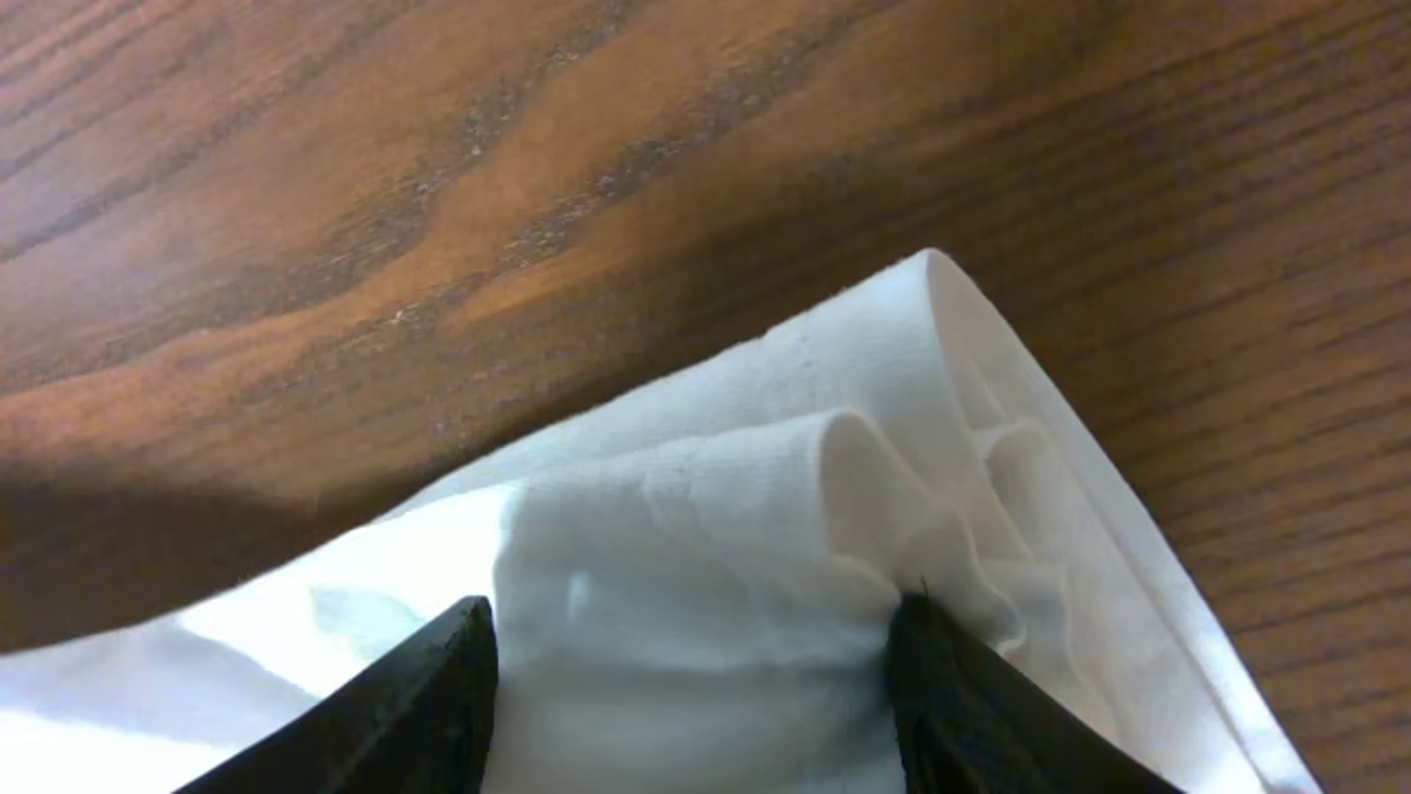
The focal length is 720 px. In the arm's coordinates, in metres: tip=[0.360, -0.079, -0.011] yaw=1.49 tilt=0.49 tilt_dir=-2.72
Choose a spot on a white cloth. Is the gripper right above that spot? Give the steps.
White cloth: at (693, 539)
Where the gripper would land: (697, 656)
Offset right in the image ≈ 0.002 m
Offset up in the image ≈ 0.017 m
Image right, in the arm's axes = (cos(yaw), sin(yaw)) = (cos(1.49), sin(1.49)) = (0.081, 0.997)
Image up, in the arm's axes = (-sin(yaw), cos(yaw)) = (-0.997, 0.081)
Move = offset right * image right + offset up * image up = 0.002 * (0.081, 0.997) + 0.017 * (-0.997, 0.081) = (-0.017, 0.003) m
Goal = tip + move = (0.360, -0.079) + (-0.017, 0.003) = (0.343, -0.076) m
Distance to move = sqrt((-0.017)^2 + 0.003^2) = 0.017 m
Lined up (within 0.02 m)? 0.017 < 0.02, so yes
